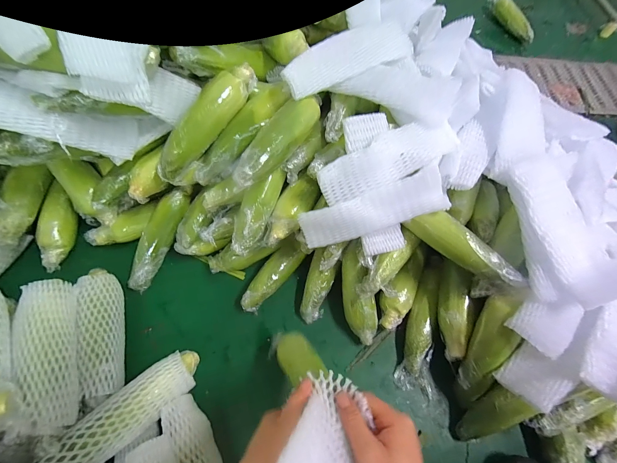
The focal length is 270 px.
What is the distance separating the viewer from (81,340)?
427 millimetres

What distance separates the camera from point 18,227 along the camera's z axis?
0.496 m

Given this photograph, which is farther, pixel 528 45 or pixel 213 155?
pixel 528 45

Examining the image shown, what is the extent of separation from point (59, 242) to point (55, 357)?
24.0 cm

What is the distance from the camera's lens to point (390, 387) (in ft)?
1.574

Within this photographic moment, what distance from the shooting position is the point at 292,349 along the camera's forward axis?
0.411 m

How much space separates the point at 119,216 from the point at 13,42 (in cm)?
30.9

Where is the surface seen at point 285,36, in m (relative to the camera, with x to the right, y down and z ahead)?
(-0.038, -0.328, 0.462)

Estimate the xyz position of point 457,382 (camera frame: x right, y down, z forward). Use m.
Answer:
(0.249, 0.252, 0.457)

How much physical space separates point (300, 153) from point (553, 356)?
1.513ft

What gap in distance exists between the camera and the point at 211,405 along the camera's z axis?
449 mm

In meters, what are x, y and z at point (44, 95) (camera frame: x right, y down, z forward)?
(-0.339, -0.175, 0.352)

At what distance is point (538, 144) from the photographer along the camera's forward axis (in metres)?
0.422

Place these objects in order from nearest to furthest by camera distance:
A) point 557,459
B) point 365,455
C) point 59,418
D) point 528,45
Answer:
point 365,455, point 59,418, point 557,459, point 528,45

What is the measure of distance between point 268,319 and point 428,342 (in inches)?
11.48

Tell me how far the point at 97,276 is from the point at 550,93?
4.318 ft

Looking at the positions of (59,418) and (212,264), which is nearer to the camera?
(59,418)

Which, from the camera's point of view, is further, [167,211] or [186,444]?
[167,211]

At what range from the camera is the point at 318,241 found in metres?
0.441

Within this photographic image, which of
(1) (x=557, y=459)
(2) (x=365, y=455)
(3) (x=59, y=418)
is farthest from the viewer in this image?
(1) (x=557, y=459)

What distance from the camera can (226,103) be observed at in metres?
0.441

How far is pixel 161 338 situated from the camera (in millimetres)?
493

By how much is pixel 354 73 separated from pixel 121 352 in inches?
23.71
